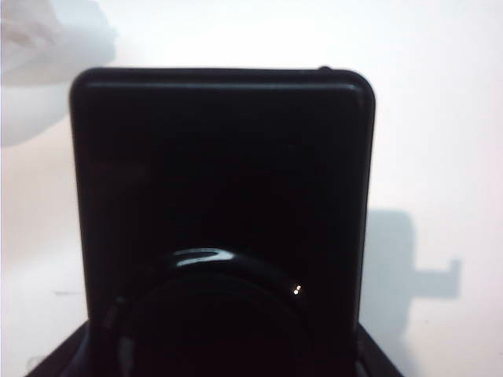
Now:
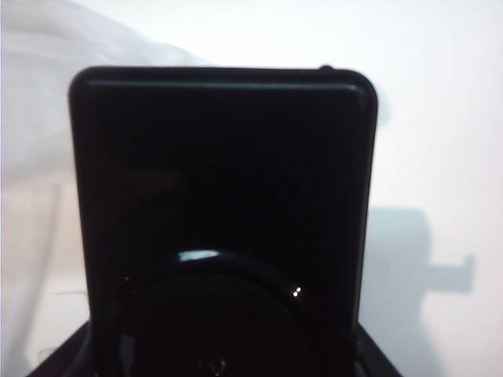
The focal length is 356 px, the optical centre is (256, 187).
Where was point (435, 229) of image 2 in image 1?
[418, 232]
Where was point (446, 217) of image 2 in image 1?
[428, 219]
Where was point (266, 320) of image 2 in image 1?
moved
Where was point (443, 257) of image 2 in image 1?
[428, 260]
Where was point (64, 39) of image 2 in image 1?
out of view
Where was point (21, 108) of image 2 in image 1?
out of view
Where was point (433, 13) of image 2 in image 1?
out of view
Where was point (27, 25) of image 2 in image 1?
out of view
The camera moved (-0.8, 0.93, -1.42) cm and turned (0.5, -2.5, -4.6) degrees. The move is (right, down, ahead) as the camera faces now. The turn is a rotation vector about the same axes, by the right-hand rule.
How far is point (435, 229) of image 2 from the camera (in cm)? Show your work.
Match in image 1: (418, 232)
Lens distortion: small
With the camera's turn undone = (418, 232) rotated by (-0.5, 2.5, 4.6) degrees = (433, 250)
Parallax in y = 250 - 229 = 21 px
Pixels from centre = 250 - 187 = 63 px
Depth = (focal length · move down - pixels from centre · move ahead) / parallax = (356 · 0.93 - 63 · (-1.42)) / 21 = (331.08 - (-89.46)) / 21 = 420.54 / 21 = 20.0 cm
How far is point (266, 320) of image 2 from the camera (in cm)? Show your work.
Match in image 1: it moved, so can't triangulate
Depth ≈ 8.7 cm
